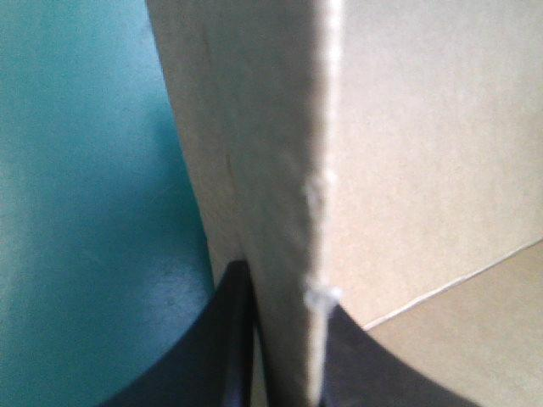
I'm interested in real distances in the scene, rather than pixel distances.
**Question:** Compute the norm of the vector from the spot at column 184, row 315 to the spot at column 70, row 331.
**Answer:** approximately 5.9cm

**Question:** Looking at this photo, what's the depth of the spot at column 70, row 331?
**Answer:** approximately 22.3cm

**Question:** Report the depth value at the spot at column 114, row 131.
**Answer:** approximately 22.4cm

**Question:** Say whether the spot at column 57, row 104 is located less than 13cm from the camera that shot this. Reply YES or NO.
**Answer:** NO

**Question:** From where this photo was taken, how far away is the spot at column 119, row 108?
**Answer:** approximately 22.5cm

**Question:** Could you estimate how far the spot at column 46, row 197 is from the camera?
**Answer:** approximately 21.7cm

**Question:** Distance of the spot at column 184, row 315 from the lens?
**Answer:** approximately 23.9cm

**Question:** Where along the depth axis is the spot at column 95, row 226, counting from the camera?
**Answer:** approximately 22.4cm

